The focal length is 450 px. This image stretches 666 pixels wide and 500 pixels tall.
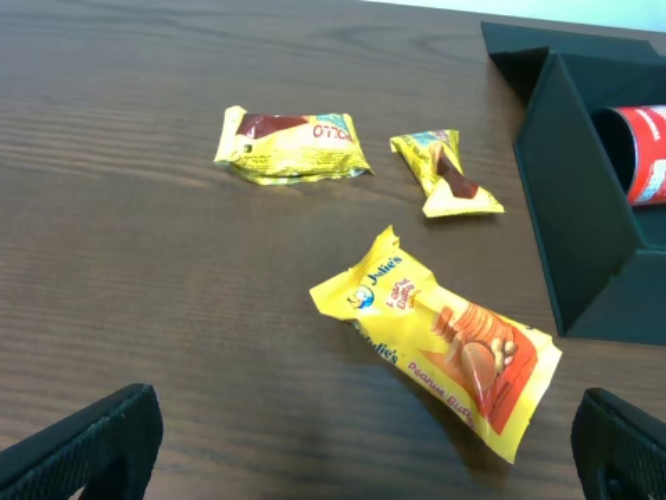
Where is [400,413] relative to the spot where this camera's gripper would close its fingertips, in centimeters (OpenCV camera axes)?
(2.7, 4.5, 12.2)

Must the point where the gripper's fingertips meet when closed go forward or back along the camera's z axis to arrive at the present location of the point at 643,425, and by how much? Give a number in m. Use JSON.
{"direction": "back", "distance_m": 0.024}

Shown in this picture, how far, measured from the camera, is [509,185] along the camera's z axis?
0.328 meters

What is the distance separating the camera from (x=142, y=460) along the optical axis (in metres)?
0.092

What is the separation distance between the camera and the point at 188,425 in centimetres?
21.2

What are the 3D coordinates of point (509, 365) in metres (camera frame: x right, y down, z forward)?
(0.082, 0.053, 0.202)

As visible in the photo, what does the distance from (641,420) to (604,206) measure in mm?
174

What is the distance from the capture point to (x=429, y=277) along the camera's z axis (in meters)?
0.227

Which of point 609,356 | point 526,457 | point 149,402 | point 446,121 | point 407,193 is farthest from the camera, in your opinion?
point 446,121

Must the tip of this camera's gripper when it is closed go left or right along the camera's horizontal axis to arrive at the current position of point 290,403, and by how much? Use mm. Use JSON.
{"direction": "left", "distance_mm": 26}

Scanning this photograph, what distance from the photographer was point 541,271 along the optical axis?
275 millimetres

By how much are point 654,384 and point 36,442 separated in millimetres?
270

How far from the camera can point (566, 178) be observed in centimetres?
26.0

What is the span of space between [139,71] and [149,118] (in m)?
0.077

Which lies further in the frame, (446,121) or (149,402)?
(446,121)

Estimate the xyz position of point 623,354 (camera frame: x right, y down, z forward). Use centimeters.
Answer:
(16.2, 5.8, 23.8)

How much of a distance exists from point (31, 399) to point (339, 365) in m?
0.146

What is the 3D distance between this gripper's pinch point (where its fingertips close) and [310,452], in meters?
0.125

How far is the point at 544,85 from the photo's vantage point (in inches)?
12.27

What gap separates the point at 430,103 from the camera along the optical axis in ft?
1.302

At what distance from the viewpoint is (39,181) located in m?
0.317

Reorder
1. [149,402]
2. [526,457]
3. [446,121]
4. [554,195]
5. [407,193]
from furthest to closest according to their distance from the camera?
[446,121]
[407,193]
[554,195]
[526,457]
[149,402]

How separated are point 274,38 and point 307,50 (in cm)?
4.2

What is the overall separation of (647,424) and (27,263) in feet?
1.003

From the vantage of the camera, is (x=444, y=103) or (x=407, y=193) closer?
(x=407, y=193)

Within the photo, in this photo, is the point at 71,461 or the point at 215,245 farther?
the point at 215,245

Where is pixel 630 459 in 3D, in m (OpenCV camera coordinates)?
(0.050, 0.035, 0.072)
